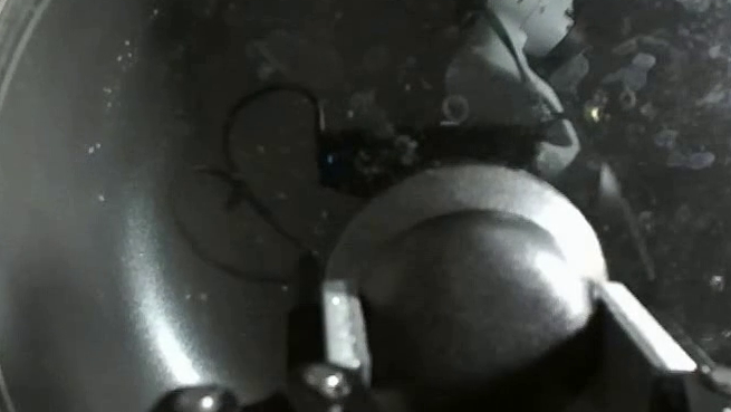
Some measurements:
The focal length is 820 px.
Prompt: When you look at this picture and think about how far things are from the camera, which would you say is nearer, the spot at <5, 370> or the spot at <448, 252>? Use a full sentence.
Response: Comparing the spot at <5, 370> with the spot at <448, 252>, the nearer to the camera is the spot at <448, 252>.

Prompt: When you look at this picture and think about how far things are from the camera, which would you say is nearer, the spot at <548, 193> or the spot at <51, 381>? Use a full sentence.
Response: Comparing the spot at <548, 193> with the spot at <51, 381>, the nearer to the camera is the spot at <548, 193>.

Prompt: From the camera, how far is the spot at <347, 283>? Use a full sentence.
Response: Relative to the camera, the spot at <347, 283> sits at a depth of 6.4 in.

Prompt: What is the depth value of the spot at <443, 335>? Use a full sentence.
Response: Looking through the camera, the spot at <443, 335> is about 6.1 in away.

